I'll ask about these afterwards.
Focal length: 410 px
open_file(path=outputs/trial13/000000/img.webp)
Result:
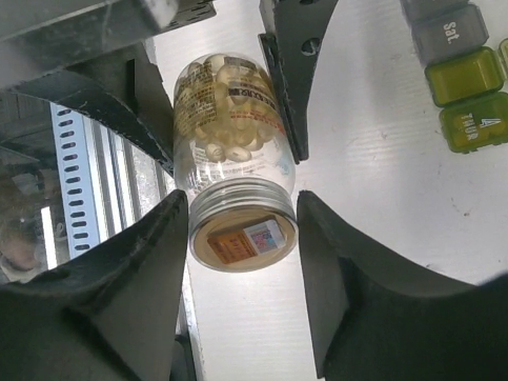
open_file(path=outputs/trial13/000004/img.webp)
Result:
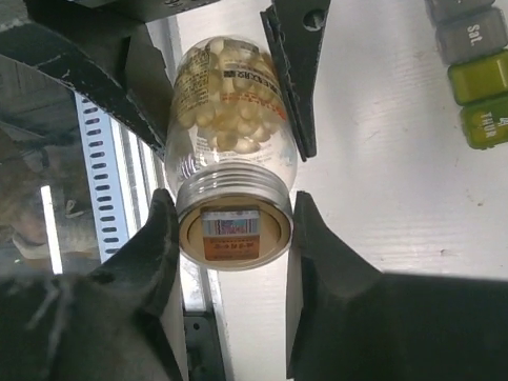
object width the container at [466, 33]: 2.7 cm
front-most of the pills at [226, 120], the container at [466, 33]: the pills
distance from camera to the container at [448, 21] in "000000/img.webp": 25.0 cm
